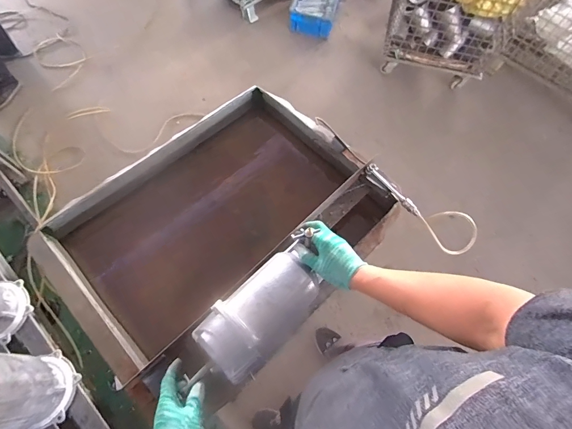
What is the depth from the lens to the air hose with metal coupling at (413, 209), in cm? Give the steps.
Opposite edges: (371, 163), (464, 253)
Physical size across the view ≈ 34.2 cm
Apparent size = √((464 - 371)² + (253 - 163)²) = 129 px
Focal length ≈ 320 px
Distance from the camera = focal length × physical size / apparent size = 320 × 34.2 / 129 = 84.8 cm
